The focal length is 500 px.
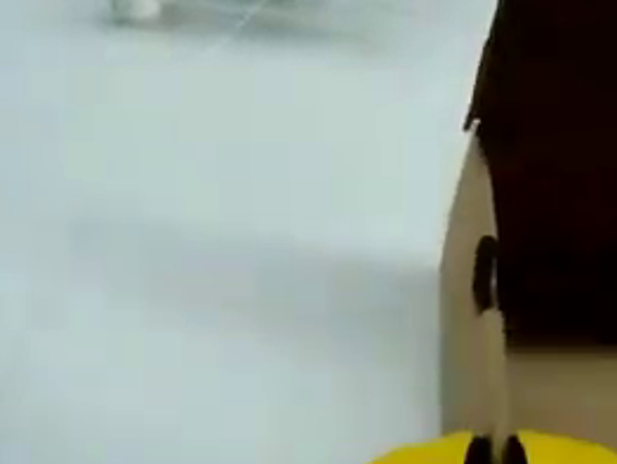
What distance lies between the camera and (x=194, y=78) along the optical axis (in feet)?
1.281

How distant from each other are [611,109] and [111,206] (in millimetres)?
280

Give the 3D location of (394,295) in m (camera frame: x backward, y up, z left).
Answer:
(-0.247, -0.032, -0.043)

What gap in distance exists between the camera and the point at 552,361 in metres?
0.200

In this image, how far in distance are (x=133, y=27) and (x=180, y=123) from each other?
7.81 inches

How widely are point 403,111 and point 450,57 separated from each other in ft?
0.342

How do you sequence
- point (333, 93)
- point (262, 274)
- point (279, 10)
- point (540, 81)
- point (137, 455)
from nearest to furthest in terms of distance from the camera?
point (540, 81) → point (137, 455) → point (262, 274) → point (333, 93) → point (279, 10)

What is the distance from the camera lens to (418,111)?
1.163 feet

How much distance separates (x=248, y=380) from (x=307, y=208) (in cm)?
10.9

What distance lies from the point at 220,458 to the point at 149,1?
0.437 m

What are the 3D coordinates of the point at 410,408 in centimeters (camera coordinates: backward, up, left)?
(-20.7, -7.7, -4.1)

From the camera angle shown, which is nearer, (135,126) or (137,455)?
(137,455)

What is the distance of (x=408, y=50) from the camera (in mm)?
419

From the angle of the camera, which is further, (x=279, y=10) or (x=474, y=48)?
(x=279, y=10)

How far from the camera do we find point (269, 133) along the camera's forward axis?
338 mm

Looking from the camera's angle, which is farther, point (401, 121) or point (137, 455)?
point (401, 121)

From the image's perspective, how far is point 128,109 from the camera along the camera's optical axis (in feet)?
1.199

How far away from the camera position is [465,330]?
154 mm

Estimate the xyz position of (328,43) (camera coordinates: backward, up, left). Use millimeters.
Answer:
(-427, 166, -10)

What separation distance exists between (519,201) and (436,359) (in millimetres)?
83

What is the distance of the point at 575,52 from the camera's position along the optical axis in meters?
0.162

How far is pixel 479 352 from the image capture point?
13.1 centimetres

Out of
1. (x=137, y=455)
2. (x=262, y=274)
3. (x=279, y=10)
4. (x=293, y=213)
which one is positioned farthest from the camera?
(x=279, y=10)
